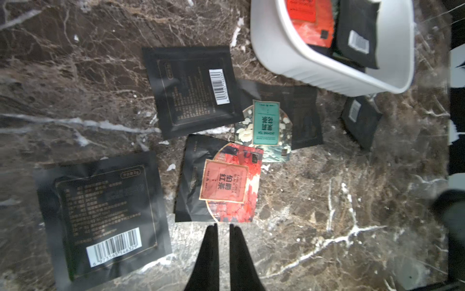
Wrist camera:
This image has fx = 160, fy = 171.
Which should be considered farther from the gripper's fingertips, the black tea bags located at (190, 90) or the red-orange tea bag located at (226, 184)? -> the black tea bags
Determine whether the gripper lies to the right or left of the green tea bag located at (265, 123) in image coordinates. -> left
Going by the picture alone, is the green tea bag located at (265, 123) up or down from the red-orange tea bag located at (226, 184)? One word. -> up
